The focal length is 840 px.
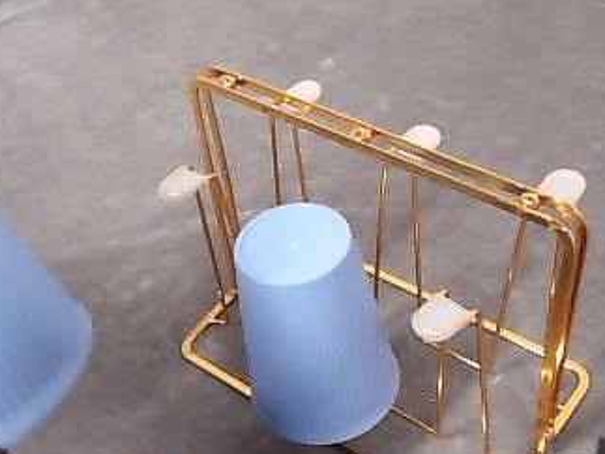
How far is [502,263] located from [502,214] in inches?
1.89

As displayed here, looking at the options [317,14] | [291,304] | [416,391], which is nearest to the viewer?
[291,304]

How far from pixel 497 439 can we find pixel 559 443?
33 mm

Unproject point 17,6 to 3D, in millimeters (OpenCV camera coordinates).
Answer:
(-303, -234, 914)

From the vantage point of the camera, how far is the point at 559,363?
41.1cm

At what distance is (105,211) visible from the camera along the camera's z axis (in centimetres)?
65.4

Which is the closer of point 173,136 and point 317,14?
point 173,136

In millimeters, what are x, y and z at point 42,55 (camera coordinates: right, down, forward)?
(-254, -167, 835)

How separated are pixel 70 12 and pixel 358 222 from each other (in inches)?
17.92

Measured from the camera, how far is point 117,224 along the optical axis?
64.2 centimetres

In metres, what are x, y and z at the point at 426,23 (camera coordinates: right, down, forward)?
(0.115, -0.188, 0.794)

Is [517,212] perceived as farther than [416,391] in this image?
No

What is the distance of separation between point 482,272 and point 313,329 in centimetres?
20.8

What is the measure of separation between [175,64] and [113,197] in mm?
185

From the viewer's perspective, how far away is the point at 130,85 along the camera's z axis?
780 millimetres

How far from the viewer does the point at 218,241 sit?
24.22 inches

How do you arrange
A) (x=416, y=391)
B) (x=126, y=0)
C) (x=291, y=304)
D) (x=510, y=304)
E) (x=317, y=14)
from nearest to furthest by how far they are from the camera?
1. (x=291, y=304)
2. (x=416, y=391)
3. (x=510, y=304)
4. (x=317, y=14)
5. (x=126, y=0)

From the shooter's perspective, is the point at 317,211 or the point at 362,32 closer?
the point at 317,211

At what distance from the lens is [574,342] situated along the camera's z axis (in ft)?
1.676

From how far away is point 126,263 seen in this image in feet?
1.999

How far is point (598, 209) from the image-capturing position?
59.1 cm

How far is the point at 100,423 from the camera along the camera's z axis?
51.0cm

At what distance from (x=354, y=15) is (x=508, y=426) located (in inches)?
18.63
